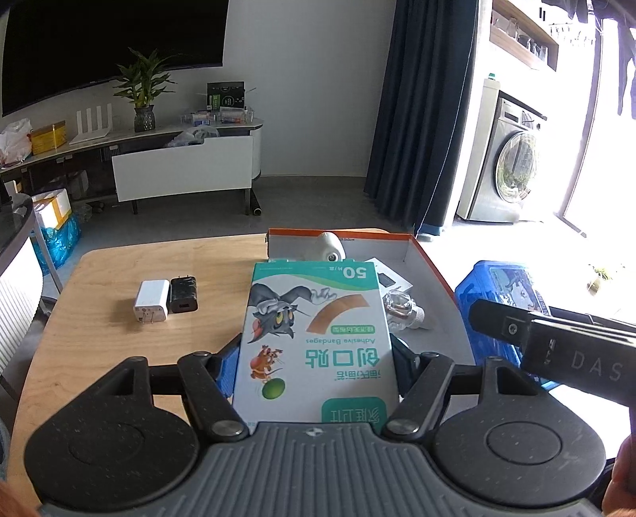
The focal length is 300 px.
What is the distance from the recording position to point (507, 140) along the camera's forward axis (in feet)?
4.36

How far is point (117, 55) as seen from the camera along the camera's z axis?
0.88 metres

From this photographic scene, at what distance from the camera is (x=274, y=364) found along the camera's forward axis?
0.12 m

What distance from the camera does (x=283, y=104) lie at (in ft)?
4.54

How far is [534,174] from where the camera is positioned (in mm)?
1565

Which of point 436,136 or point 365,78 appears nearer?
point 436,136

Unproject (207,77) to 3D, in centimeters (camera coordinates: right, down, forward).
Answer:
(-53.6, -95.9, 117.5)

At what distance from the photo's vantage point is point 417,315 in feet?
1.08

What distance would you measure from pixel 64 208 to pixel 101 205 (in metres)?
0.36

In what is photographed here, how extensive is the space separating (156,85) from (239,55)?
43.3 cm

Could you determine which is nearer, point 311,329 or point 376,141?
point 311,329

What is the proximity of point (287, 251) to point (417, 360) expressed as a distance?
34.1cm

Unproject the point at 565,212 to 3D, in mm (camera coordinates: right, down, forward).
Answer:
(2158, -502, 1846)

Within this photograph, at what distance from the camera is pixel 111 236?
43.99 inches

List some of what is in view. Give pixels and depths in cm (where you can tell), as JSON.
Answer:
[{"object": "clear small bottle", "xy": [402, 308]}, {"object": "TV cabinet", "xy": [183, 167], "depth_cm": 103.9}, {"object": "paper leaflet", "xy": [392, 278], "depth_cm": 38.0}, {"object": "dark curtain", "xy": [421, 119], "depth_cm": 115.6}, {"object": "washing machine", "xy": [505, 167], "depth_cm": 143.5}, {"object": "black charger", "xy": [184, 294], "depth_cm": 32.4}]

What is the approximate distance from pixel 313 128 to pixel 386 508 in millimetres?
1697

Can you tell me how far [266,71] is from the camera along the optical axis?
4.095 ft

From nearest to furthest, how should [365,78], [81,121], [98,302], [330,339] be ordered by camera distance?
[330,339] → [98,302] → [81,121] → [365,78]
